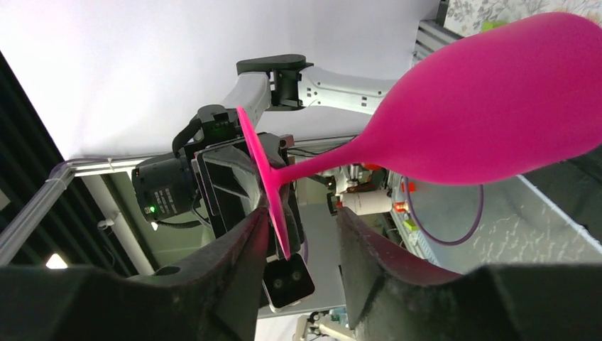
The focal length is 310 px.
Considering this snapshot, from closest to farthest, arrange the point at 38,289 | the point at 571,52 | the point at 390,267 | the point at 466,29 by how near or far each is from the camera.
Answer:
the point at 38,289, the point at 390,267, the point at 571,52, the point at 466,29

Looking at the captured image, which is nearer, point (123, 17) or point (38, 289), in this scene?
point (38, 289)

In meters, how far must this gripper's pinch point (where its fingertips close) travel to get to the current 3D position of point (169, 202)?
0.186

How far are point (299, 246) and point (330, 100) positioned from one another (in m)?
0.330

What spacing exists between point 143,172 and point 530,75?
29.5 centimetres

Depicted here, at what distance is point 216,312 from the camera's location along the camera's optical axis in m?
0.061

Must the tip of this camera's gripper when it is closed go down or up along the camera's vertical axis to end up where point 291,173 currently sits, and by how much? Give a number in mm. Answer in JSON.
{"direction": "up", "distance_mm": 18}

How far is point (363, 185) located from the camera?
1055 mm

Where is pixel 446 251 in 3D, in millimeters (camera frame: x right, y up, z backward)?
(320, -172, -683)

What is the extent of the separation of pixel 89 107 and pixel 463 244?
2.954ft

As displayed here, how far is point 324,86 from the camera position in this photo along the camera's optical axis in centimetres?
51.2

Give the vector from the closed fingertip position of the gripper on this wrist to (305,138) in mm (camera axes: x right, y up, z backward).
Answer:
(6, 117, -712)

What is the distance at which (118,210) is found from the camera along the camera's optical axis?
298.9 centimetres

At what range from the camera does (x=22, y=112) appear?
2010mm

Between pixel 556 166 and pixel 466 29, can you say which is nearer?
pixel 556 166

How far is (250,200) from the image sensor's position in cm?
19.8

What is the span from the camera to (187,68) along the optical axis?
2.321ft

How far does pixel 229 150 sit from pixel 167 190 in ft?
0.366

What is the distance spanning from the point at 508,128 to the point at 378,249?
0.090 meters

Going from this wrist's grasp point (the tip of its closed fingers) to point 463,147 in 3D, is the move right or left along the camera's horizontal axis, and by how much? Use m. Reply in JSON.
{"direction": "right", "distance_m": 0.073}

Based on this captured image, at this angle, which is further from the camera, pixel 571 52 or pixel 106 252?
pixel 106 252

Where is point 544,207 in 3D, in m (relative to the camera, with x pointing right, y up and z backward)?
(0.327, -0.046, -0.411)

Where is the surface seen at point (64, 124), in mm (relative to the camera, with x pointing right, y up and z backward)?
(-593, 122, -753)

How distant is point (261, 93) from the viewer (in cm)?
49.3

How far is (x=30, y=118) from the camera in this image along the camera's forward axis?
2.048 m

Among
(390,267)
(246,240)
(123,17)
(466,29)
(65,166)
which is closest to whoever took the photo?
(390,267)

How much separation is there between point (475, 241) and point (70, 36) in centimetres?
91.8
